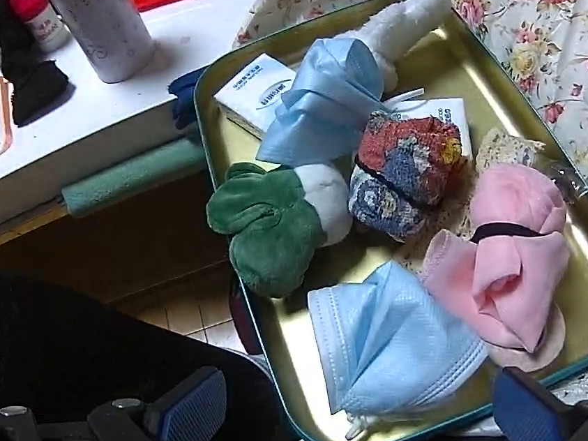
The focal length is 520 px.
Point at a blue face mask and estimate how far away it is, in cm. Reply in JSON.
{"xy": [327, 107], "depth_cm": 25.9}
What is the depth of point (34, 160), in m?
0.386
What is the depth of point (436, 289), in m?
0.244
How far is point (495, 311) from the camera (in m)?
0.244
